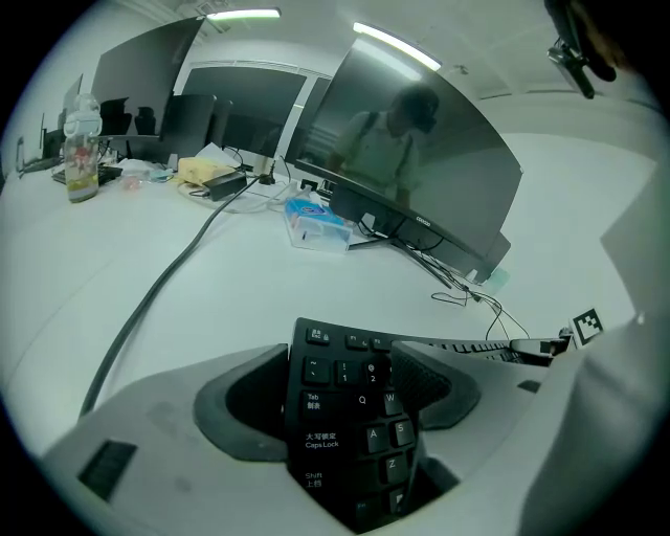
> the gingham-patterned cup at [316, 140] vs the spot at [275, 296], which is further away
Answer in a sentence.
I can't spot any gingham-patterned cup.
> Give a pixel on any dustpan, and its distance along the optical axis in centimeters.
I don't see the dustpan anywhere in the frame.
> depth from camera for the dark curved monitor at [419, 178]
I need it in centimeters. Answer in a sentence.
It's 29.0 cm away.
